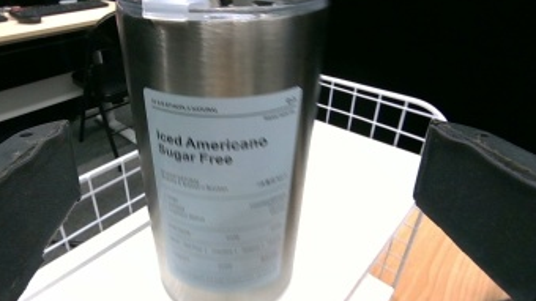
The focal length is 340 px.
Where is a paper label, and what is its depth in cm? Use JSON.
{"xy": [223, 139], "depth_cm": 12.7}
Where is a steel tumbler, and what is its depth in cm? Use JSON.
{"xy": [223, 60], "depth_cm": 11.2}
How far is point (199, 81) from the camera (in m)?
0.12
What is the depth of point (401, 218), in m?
0.25
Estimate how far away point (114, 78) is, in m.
1.70
